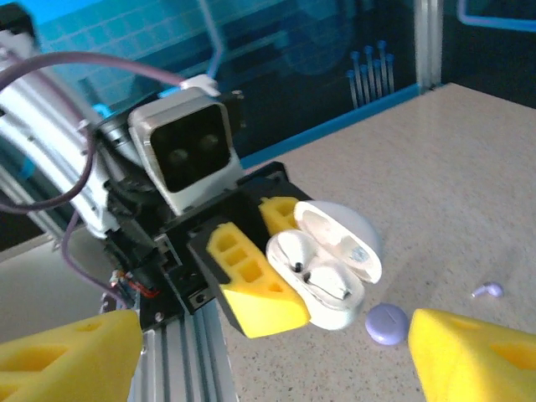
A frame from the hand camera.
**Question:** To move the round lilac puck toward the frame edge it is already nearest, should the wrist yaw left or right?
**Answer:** left

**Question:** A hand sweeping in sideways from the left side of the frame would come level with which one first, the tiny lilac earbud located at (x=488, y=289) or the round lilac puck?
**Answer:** the round lilac puck

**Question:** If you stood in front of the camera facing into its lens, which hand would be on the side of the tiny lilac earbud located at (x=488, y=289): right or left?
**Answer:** left

